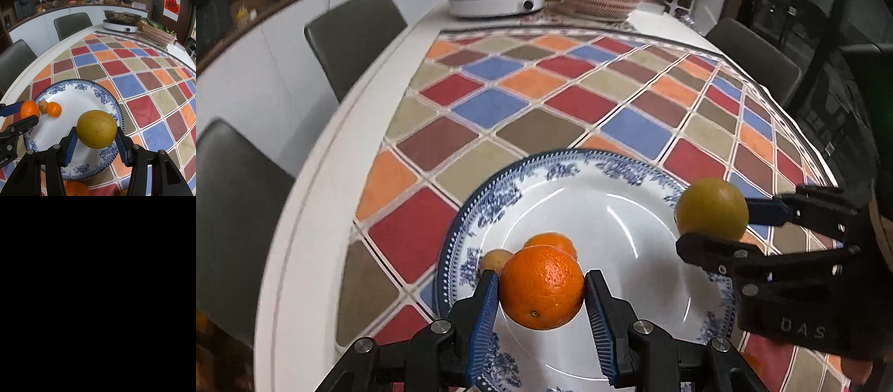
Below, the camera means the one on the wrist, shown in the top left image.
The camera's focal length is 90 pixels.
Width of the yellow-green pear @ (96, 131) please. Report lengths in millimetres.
46 millimetres.

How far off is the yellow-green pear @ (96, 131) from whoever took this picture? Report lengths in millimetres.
91 millimetres.

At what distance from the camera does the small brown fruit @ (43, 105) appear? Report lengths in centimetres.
17.6 centimetres.

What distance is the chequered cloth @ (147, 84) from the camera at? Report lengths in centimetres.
22.3 centimetres.

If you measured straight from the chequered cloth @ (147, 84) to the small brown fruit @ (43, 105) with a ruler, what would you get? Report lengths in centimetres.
26.4 centimetres.

